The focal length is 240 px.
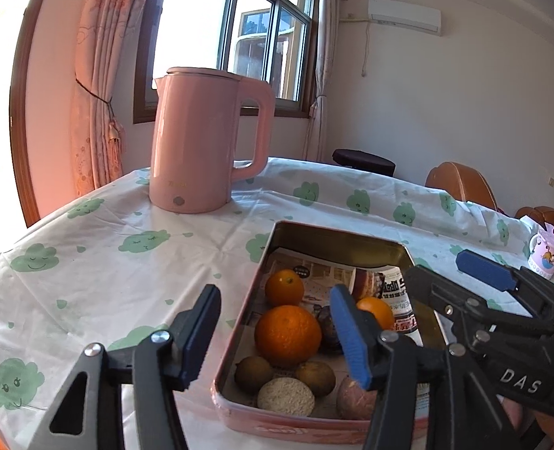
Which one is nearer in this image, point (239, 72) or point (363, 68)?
point (239, 72)

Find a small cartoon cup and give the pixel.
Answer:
(545, 256)

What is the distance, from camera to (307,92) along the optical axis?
2.11 metres

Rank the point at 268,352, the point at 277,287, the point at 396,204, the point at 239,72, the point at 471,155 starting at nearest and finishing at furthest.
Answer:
the point at 268,352
the point at 277,287
the point at 396,204
the point at 239,72
the point at 471,155

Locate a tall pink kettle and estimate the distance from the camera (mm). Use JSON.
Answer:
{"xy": [199, 143], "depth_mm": 316}

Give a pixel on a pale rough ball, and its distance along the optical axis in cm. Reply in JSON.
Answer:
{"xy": [286, 397], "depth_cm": 10.7}

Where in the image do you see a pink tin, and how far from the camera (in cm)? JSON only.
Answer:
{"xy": [313, 430], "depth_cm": 8.9}

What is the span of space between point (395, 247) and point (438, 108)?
248.4 centimetres

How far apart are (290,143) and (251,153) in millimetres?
591

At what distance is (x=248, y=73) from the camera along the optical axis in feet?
4.91

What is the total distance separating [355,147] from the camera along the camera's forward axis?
7.945ft

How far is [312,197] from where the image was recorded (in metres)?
0.42

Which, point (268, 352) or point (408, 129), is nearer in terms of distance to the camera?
point (268, 352)

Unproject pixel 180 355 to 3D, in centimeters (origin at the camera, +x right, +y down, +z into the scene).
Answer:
(-3.0, 4.0, 6.2)

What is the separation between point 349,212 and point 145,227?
0.32 m

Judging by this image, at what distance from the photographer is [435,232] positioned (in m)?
0.39

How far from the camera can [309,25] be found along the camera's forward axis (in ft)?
5.75

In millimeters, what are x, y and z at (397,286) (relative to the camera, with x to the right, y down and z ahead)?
(127, 65, 227)

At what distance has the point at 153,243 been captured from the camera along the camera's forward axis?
0.27m

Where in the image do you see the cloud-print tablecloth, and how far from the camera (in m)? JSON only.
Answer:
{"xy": [103, 274], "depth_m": 0.201}

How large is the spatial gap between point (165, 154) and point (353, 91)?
249.8cm

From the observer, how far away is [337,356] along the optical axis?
16.4 centimetres
